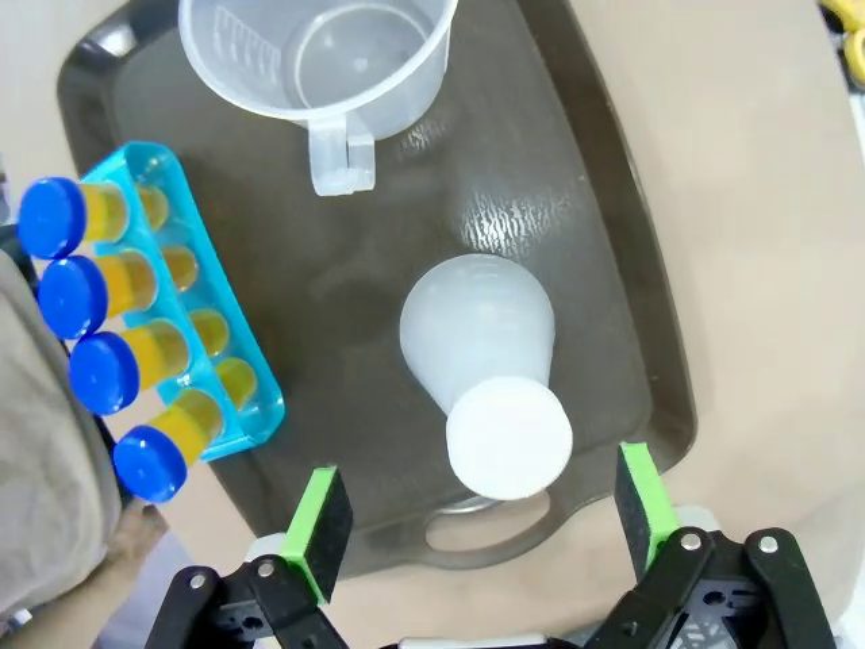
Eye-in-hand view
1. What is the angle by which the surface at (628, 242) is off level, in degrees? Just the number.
61
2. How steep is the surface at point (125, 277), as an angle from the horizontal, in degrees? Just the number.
86
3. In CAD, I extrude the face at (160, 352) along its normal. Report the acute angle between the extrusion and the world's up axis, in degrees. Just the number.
88
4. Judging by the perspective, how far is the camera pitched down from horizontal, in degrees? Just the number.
75
